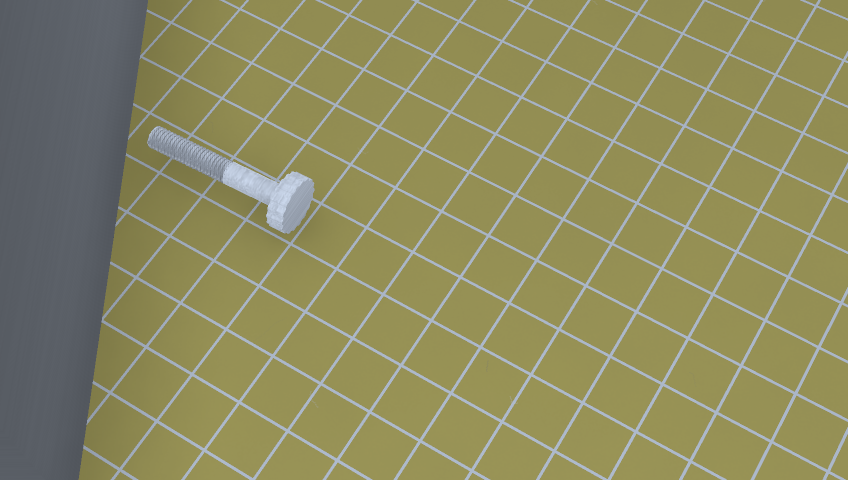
lens-to-bolt near <255, 185> distance: 15.7 inches
the surface at <106, 274> depth (from camera): 15.6 inches
the surface at <62, 264> observed depth: 13.8 inches
the surface at <88, 63> observed depth: 14.9 inches
the bolt near <255, 185> to the surface at <99, 165> straight line: 1.9 inches
distance between the surface at <62, 264> and the surface at <88, 63>: 2.6 inches
distance the surface at <97, 235> to the surface at <218, 324>: 1.8 inches
